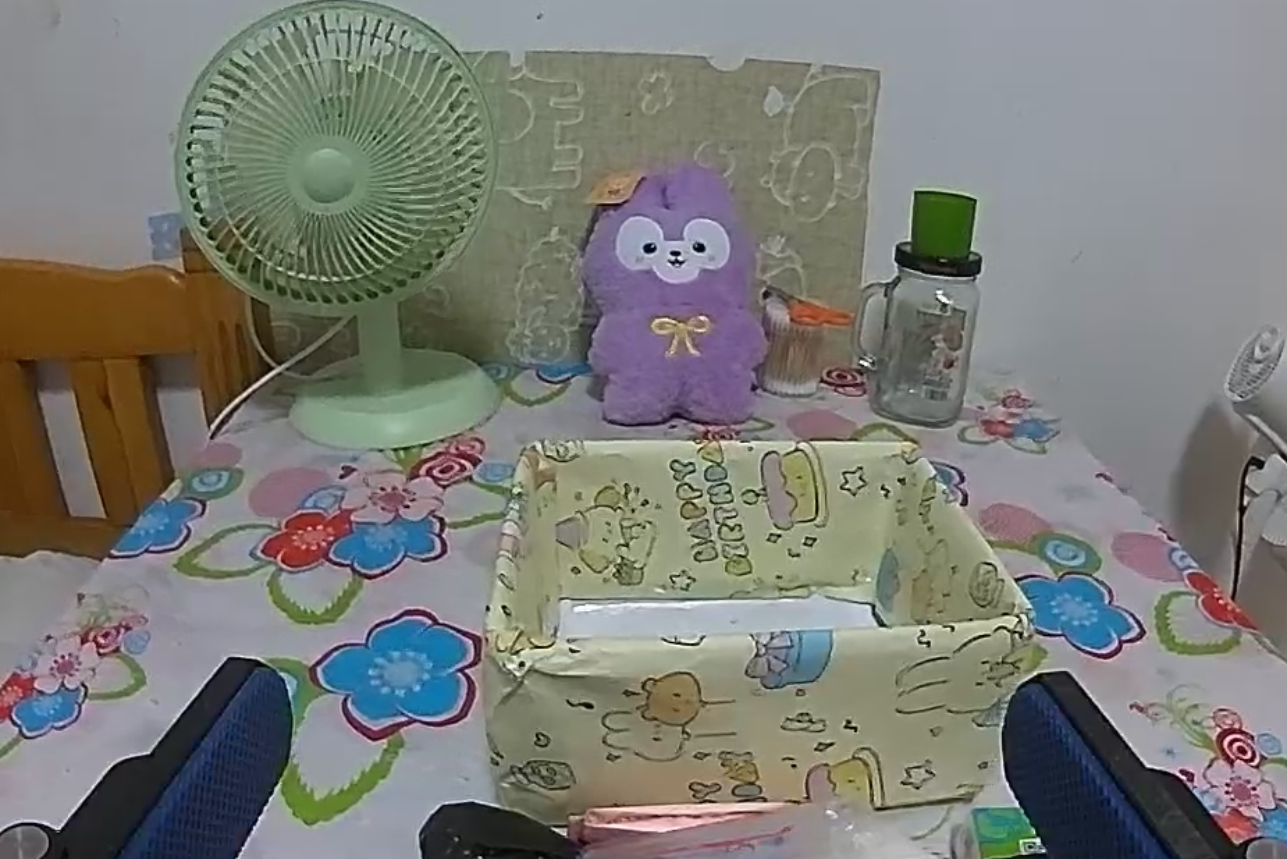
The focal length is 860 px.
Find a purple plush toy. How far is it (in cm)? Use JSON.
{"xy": [671, 312], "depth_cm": 65.2}
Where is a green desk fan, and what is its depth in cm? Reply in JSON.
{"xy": [345, 213], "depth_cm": 50.8}
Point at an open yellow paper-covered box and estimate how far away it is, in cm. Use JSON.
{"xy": [747, 700], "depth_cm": 27.6}
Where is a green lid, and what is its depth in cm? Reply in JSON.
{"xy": [945, 226], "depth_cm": 62.5}
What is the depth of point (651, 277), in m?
0.660
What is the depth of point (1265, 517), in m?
0.734
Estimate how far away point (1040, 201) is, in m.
0.753
